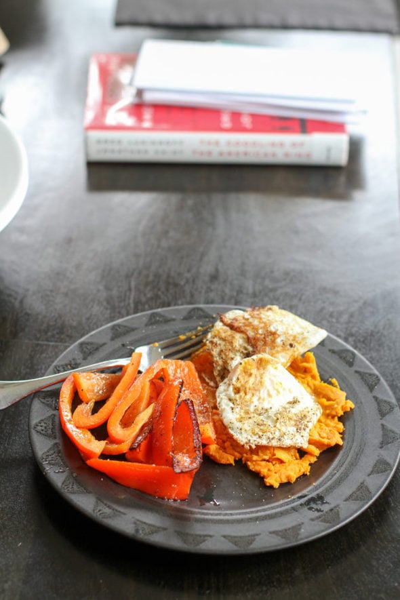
Query: Pick the nearer of the mashed sweet potato and the red book.
Result: The mashed sweet potato.
Query: Pick the nearer of the book spine and the fried egg at column 260, row 337.
Result: The fried egg.
Query: i need the depth for the sliced red pepper at column 148, row 477
Give it in cm.
Result: Looks like 71.7 cm.
Query: How wide does the hand have to open to take the mashed sweet potato? Give it in cm.
Result: Probably around 10.2 cm.
